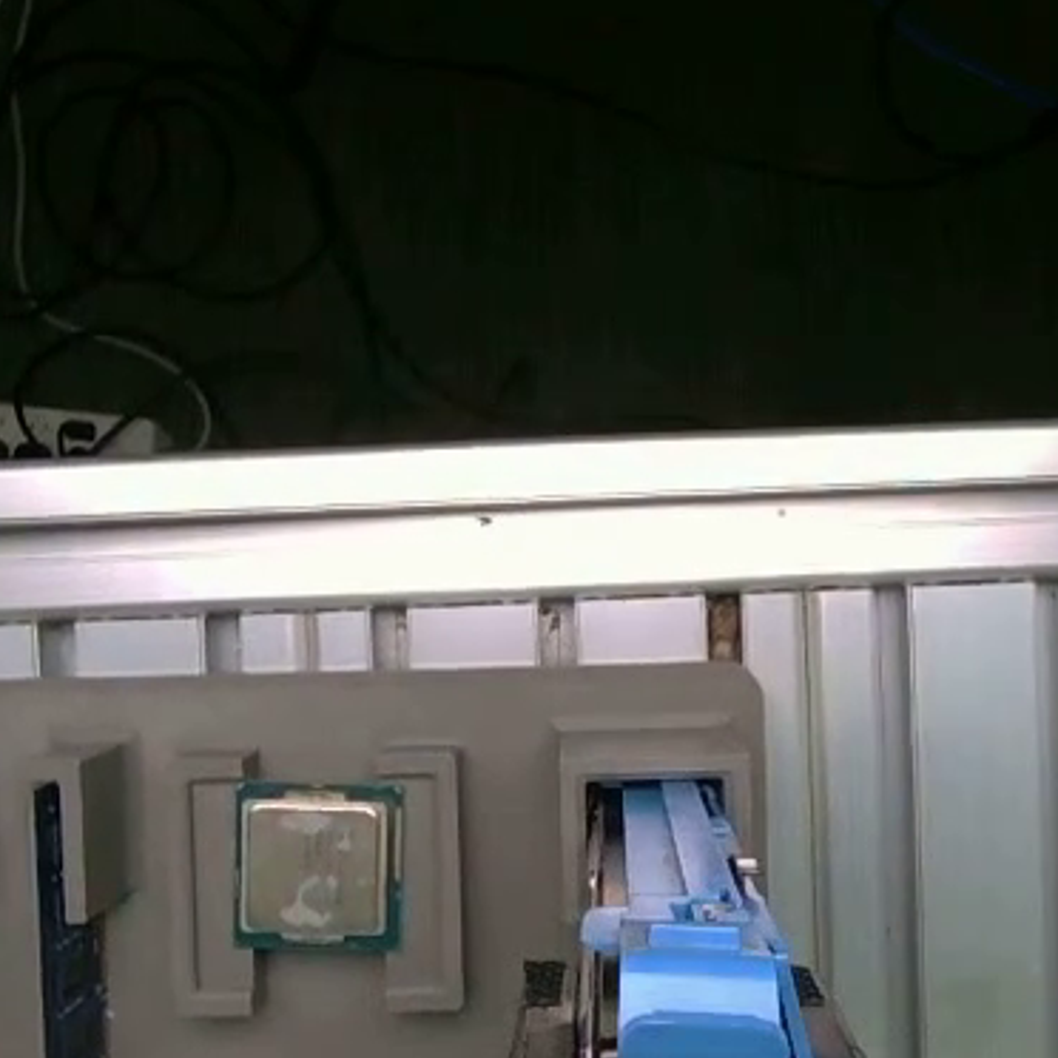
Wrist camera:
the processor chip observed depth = 24.9 cm
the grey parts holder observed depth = 26.1 cm
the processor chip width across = 3.7 cm
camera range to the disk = 17.2 cm
